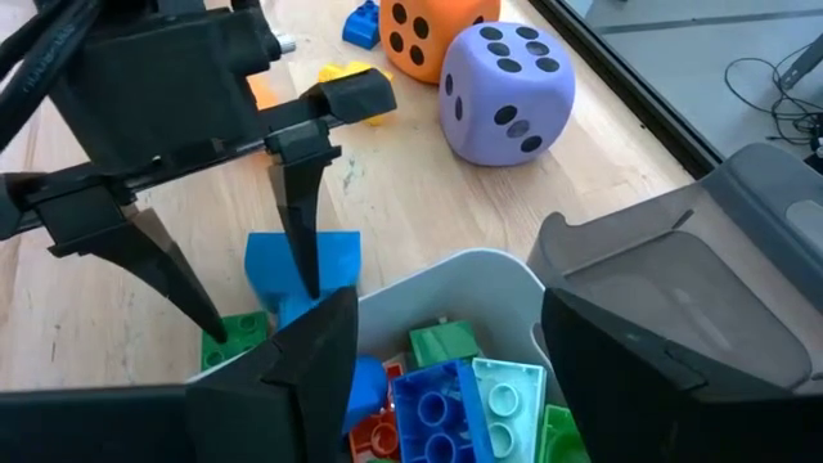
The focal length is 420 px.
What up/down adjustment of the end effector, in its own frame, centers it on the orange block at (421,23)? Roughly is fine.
Shift 10cm up.
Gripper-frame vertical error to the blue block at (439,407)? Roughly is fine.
Move 7cm down.
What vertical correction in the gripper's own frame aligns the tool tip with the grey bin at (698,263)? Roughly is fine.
The gripper should go 7cm down.
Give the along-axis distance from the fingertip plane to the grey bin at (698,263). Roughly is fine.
17cm in the pointing direction.
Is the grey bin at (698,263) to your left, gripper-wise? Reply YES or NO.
NO
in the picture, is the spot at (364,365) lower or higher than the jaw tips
The spot at (364,365) is lower in the picture.
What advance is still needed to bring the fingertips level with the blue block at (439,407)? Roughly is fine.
The blue block at (439,407) is 4cm ahead.
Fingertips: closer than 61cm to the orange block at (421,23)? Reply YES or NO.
YES
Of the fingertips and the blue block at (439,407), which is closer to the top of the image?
The fingertips are nearer the top of the image than the blue block at (439,407).
